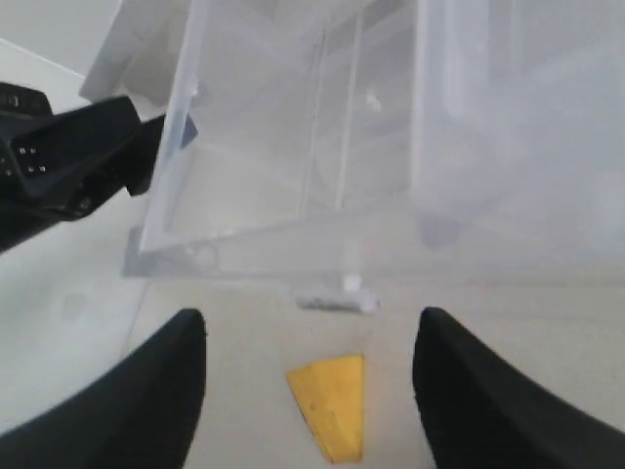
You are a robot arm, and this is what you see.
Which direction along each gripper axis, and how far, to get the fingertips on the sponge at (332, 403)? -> Shift 1.7 centimeters right, 15.5 centimeters down and 15.2 centimeters forward.
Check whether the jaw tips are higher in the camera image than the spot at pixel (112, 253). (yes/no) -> No.
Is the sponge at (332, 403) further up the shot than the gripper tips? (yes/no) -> No.
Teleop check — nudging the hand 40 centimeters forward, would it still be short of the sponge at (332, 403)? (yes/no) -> no
